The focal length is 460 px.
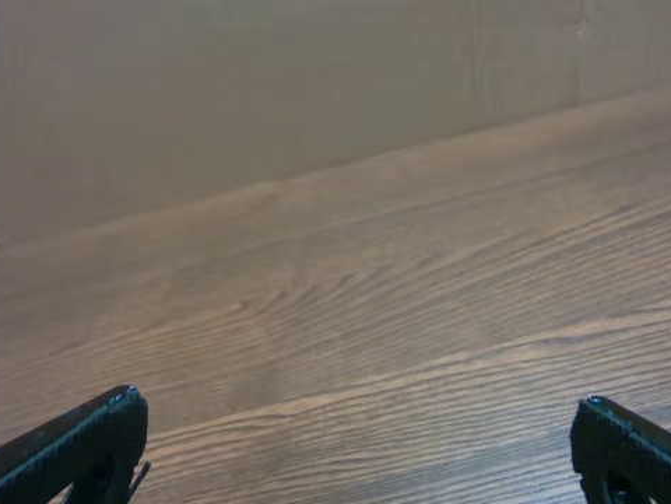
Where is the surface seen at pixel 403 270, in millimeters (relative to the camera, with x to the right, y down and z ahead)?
(61, 17, 400)

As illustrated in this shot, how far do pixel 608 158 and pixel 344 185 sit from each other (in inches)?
11.85

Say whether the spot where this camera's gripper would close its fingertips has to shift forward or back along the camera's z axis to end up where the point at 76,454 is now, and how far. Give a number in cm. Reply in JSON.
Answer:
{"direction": "back", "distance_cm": 2.0}

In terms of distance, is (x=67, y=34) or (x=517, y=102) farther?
(x=517, y=102)

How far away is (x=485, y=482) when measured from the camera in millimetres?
235

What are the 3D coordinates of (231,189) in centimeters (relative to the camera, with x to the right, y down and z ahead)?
(-14.1, -8.5, 62.9)

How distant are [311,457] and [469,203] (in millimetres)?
302

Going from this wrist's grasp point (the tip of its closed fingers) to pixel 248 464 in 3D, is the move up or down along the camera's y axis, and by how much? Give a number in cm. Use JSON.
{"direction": "down", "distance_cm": 9.5}

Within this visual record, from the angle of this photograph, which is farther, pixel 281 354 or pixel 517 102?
pixel 517 102

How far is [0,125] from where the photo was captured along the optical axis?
560 mm

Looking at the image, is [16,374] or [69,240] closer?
[16,374]

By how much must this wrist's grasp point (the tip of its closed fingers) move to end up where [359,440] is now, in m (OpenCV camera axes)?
(0.010, 0.080, 0.179)

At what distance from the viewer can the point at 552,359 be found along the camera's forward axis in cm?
28.8

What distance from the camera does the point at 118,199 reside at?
0.621m

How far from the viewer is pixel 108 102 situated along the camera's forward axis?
55.8 cm

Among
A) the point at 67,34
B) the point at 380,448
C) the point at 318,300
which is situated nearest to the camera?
the point at 380,448

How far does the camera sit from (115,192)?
0.616 meters

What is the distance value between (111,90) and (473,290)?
1.563ft

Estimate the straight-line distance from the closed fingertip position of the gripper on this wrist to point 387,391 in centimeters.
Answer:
21.3

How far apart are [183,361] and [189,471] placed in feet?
0.330

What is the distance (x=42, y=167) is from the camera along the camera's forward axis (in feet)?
1.936

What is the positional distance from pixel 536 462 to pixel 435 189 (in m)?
0.327

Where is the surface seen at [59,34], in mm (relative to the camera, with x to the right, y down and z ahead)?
(-303, -240, 516)

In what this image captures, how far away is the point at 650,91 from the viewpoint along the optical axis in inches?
23.54

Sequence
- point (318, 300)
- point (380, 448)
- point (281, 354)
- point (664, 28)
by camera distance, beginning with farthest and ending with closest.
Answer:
1. point (664, 28)
2. point (318, 300)
3. point (281, 354)
4. point (380, 448)

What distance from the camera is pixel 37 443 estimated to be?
0.070 meters

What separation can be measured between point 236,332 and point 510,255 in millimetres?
242
